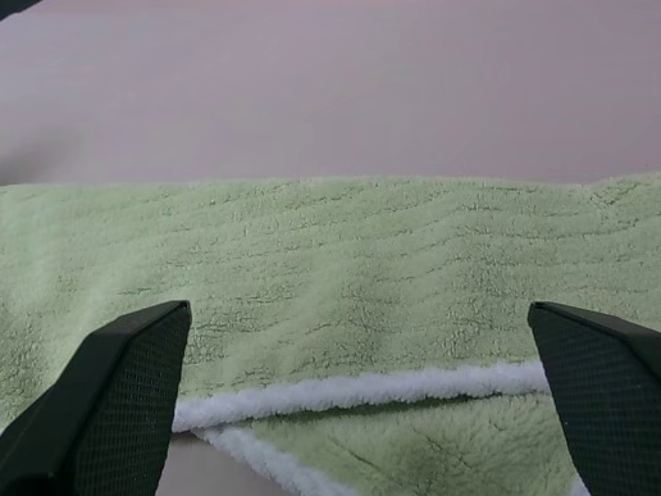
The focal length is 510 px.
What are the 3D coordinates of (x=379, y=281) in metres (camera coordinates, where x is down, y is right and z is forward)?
(0.012, 0.017, 0.177)

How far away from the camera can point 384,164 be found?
23.1 centimetres

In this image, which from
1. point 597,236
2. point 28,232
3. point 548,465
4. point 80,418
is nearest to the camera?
point 80,418

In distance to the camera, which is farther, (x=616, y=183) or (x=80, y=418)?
(x=616, y=183)

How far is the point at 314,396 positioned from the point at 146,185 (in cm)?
15.8

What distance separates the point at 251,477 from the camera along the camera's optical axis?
137 millimetres

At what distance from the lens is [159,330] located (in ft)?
0.27

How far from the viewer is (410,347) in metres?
0.15

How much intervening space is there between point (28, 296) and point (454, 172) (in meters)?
0.19

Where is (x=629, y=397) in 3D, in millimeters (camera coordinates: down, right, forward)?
(21, 42, 72)

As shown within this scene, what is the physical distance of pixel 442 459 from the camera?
0.426 feet

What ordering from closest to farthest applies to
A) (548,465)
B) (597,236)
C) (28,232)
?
(548,465) < (597,236) < (28,232)

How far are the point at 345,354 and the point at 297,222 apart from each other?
7.2 cm

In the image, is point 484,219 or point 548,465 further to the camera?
point 484,219

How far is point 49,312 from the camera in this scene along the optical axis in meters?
0.20

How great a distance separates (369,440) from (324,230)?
3.56 inches

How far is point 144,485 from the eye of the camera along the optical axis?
0.235ft

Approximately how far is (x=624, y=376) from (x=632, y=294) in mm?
96

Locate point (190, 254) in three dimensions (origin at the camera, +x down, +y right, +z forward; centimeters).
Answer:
(0.3, -6.0, 21.3)

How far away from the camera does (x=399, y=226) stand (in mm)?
196

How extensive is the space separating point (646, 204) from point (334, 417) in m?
0.13

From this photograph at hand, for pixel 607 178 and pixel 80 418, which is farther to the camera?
pixel 607 178

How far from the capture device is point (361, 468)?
0.13 m
